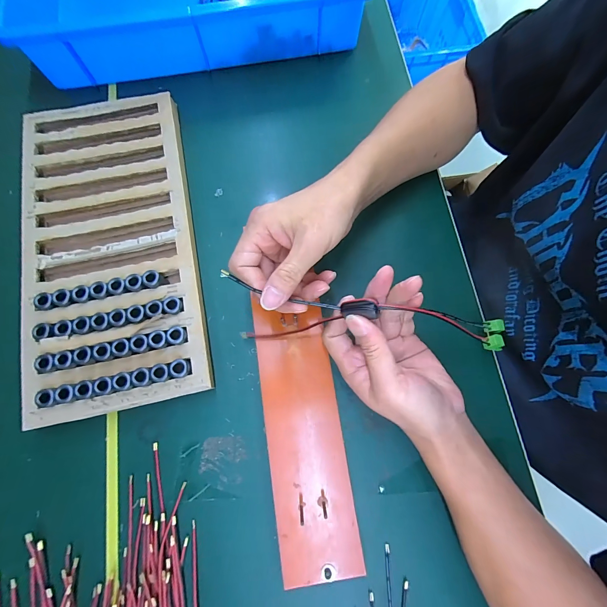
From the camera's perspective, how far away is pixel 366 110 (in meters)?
0.40

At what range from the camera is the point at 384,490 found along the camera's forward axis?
0.946 feet

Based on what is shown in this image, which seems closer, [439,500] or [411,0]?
[439,500]

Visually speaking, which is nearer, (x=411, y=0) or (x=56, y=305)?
(x=56, y=305)

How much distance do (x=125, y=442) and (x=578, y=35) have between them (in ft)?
1.67

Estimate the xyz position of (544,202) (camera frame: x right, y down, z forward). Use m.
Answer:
(0.217, -0.091, 0.275)

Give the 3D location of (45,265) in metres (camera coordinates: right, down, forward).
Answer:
(-0.268, -0.039, 0.318)

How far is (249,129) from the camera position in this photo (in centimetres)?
39.6

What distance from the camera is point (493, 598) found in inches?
9.01

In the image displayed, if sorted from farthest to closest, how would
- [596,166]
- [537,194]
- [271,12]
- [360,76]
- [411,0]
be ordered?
[411,0]
[360,76]
[271,12]
[537,194]
[596,166]

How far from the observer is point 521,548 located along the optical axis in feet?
0.75

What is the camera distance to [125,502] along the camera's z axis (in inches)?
11.34

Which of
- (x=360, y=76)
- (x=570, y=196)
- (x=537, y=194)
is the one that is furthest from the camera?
(x=360, y=76)

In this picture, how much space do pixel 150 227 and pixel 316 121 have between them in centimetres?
25.1

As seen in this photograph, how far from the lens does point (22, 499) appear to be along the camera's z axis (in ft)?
0.95

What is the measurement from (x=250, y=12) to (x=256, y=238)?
0.28m

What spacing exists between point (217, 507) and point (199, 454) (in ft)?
0.16

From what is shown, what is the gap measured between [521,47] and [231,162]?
0.31m

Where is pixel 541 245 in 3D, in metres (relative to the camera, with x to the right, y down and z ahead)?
(0.213, -0.051, 0.272)

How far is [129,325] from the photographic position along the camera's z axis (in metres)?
0.30

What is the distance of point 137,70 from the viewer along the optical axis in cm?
38.2

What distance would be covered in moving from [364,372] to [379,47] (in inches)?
16.30

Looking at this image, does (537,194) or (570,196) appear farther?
(537,194)
